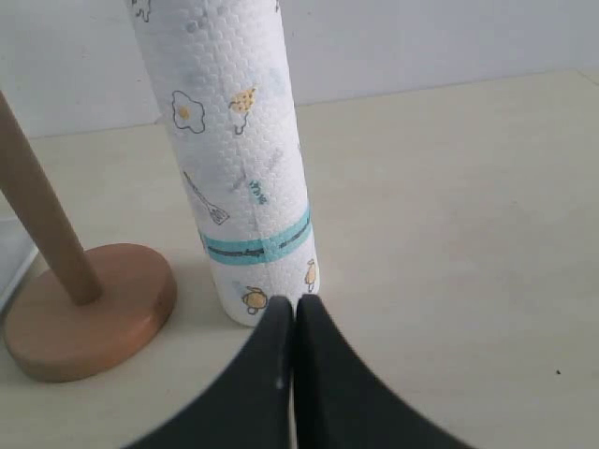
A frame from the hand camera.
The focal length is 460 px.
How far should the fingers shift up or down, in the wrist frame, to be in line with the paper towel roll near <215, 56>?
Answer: 6.0cm up.
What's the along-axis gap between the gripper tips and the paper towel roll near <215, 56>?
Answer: 14.6cm.
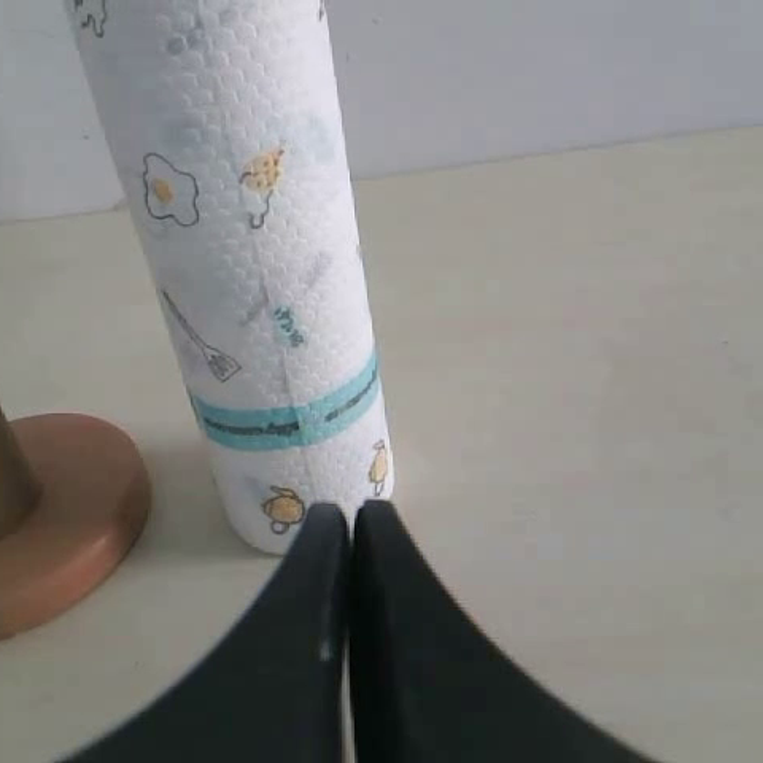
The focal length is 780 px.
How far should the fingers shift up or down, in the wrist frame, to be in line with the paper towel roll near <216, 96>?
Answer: 6.0cm up.
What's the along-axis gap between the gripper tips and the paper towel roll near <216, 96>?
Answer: 14.6cm.
